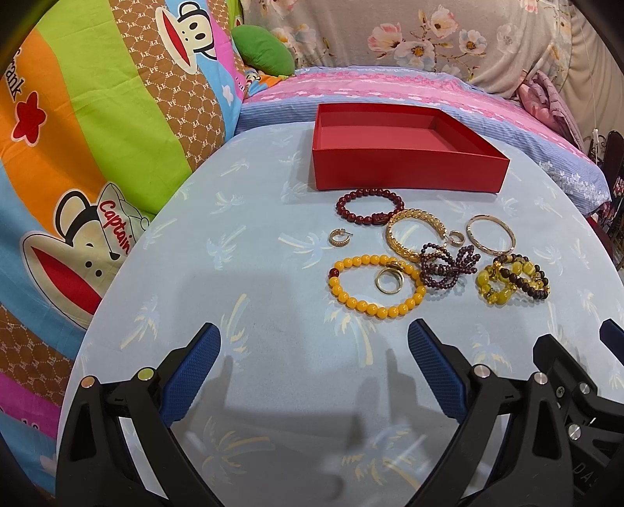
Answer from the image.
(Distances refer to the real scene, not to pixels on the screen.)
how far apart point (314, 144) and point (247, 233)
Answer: 4.7 inches
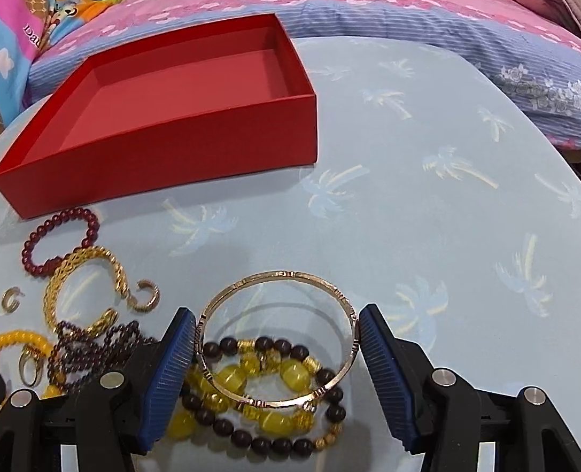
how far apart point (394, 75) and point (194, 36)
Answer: 9.1 inches
